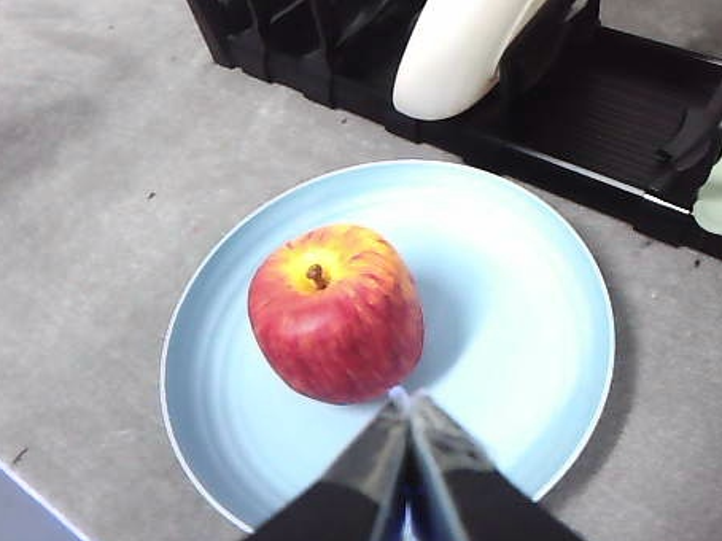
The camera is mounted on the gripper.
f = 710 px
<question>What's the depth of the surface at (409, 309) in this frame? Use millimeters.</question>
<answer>288 mm.</answer>
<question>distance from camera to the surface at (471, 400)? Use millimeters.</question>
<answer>314 mm.</answer>
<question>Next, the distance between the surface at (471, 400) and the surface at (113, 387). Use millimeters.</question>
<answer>175 mm.</answer>
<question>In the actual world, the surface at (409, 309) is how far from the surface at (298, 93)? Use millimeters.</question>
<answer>223 mm.</answer>
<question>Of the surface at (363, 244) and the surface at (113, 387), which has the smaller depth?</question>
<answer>The surface at (363, 244).</answer>
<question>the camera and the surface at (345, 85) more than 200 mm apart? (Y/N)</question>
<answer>Y.</answer>
